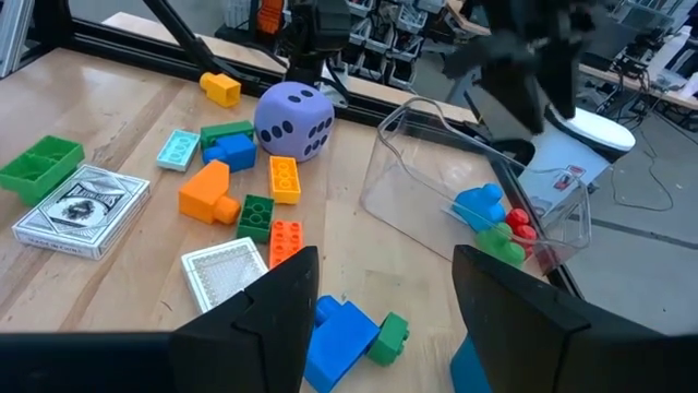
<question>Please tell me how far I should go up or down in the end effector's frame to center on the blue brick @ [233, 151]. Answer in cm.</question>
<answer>Down by 3.8cm.</answer>
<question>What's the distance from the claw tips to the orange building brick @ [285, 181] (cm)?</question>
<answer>Roughly 32.3cm.</answer>
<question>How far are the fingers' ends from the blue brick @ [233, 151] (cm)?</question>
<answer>Roughly 34.9cm.</answer>
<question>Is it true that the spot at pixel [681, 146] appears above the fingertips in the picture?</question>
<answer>Yes.</answer>
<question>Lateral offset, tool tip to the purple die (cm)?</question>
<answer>Left by 8.0cm.</answer>
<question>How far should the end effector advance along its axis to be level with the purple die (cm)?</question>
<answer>Roughly 34.6cm.</answer>
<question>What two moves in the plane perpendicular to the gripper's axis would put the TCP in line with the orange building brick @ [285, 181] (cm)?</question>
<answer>Left by 8.9cm and down by 7.3cm.</answer>
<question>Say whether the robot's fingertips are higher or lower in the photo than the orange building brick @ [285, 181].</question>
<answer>Lower.</answer>
